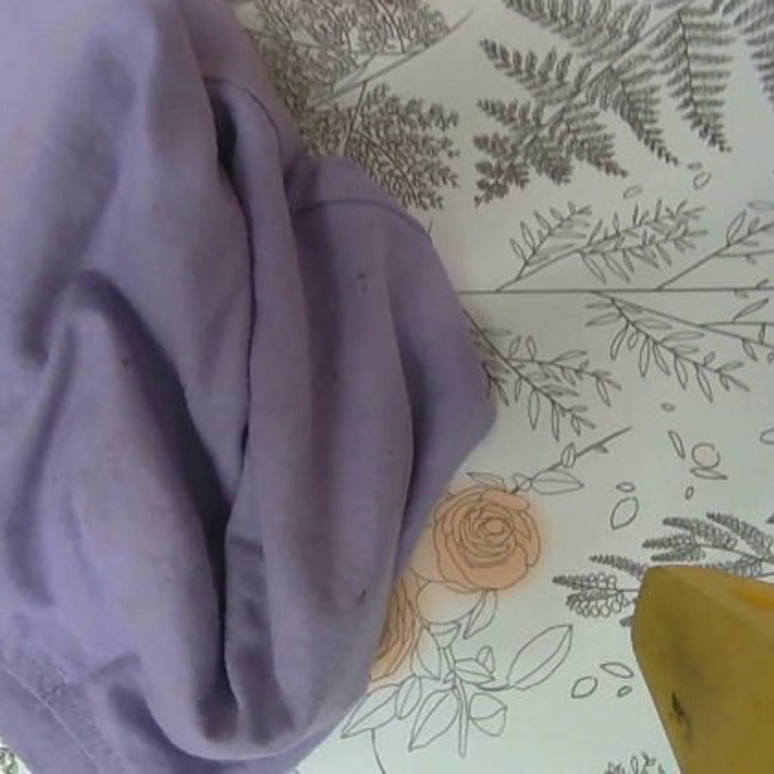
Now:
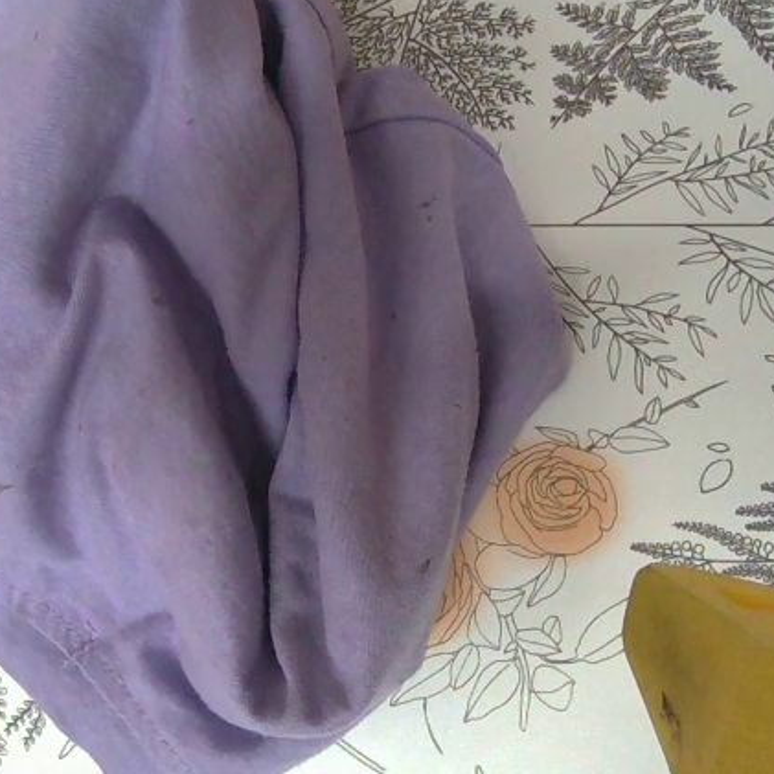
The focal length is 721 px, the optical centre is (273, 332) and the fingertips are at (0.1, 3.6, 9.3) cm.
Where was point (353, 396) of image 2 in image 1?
[298, 446]
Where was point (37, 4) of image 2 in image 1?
[22, 107]
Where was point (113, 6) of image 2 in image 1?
[86, 109]
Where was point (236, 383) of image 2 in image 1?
[195, 436]
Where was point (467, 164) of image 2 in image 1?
[398, 240]
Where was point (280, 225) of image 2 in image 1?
[233, 295]
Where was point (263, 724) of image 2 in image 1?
[215, 746]
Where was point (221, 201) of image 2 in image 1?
[181, 275]
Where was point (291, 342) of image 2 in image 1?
[243, 399]
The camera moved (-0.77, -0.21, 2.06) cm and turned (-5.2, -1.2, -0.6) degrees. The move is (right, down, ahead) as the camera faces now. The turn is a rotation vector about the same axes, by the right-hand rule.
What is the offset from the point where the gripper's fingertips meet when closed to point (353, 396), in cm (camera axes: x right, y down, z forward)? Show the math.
In image 1: (298, 446)
Lens distortion: small
Without the rotation = (298, 446) rotated by (5.2, 1.2, 0.6) degrees = (312, 380)
Shift in x = 312 - 353 = -41 px
Pixels from centre = 312 - 273 = 39 px
Depth = (focal length * move right - pixels from centre * move ahead) / shift = (721 * (-0.77) - 39 * 2.06) / (-41) = (-555.17 - 80.34) / (-41) = -635.51 / (-41) = 15.5 cm
Right of the camera = (x - centre x) * depth / focal length = (353 - 273) * 15.5 / 721 = 1.7 cm
Down from the camera = (y - centre y) * depth / focal length = (396 - 332) * 15.5 / 721 = 1.4 cm
Offset = (right, down, depth) - fingertips = (1.7, 1.4, 15.5) - (0.1, 3.6, 9.3) = (1.6, -2.2, 6.2) cm
Would the fingertips close on that exact spot? no
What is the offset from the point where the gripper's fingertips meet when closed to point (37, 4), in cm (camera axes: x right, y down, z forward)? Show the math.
In image 1: (22, 107)
Lens distortion: small
Without the rotation = (22, 107) rotated by (5.2, 1.2, 0.6) degrees = (34, 32)
Shift in y = 32 - 4 = 28 px
Pixels from centre = 32 - 332 = -300 px
Depth = (focal length * move down - pixels from centre * move ahead) / shift = (721 * (-0.21) - (-300) * 2.06) / 28 = (-151.41 - (-618)) / 28 = 466.59 / 28 = 16.7 cm
Right of the camera = (x - centre x) * depth / focal length = (37 - 273) * 16.7 / 721 = -5.5 cm
Down from the camera = (y - centre y) * depth / focal length = (4 - 332) * 16.7 / 721 = -7.6 cm
Offset = (right, down, depth) - fingertips = (-5.5, -7.6, 16.7) - (0.1, 3.6, 9.3) = (-5.6, -11.2, 7.4) cm
Would the fingertips close on that exact spot? no
